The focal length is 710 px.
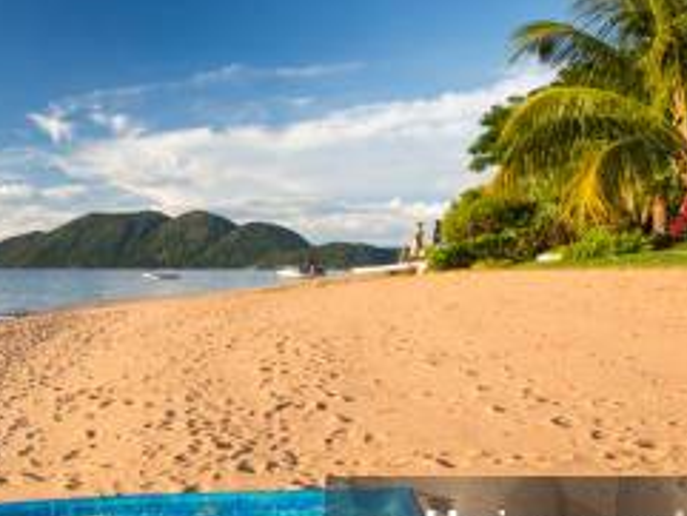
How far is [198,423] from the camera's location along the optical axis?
763cm

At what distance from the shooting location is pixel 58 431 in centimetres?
754

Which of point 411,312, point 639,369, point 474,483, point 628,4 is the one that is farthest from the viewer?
point 628,4

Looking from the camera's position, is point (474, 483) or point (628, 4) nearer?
point (474, 483)

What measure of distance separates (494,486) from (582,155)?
1504cm

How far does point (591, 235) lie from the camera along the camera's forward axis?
22.9 meters

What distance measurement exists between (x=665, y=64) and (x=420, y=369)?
12.4 m

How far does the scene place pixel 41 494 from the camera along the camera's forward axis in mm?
5374

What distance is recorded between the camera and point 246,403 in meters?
8.54

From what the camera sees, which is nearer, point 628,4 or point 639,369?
point 639,369

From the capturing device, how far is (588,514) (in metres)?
5.27

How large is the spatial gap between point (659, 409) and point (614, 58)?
14.6 meters

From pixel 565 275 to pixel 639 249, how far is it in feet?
14.3

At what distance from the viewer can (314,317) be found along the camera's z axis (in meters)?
17.6

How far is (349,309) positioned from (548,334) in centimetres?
727

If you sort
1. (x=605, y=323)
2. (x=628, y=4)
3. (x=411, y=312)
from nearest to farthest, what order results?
1. (x=605, y=323)
2. (x=411, y=312)
3. (x=628, y=4)

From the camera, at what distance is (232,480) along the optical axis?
225 inches

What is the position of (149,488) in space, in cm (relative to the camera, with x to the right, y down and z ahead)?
(-159, 191, 547)

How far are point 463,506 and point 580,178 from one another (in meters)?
14.4

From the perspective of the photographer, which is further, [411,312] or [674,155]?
[674,155]

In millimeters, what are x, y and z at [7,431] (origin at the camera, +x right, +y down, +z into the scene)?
(-3960, 2038, 7567)

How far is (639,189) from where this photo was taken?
19.3 meters

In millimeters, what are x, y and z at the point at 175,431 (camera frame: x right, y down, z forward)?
(-1809, 1872, 7267)
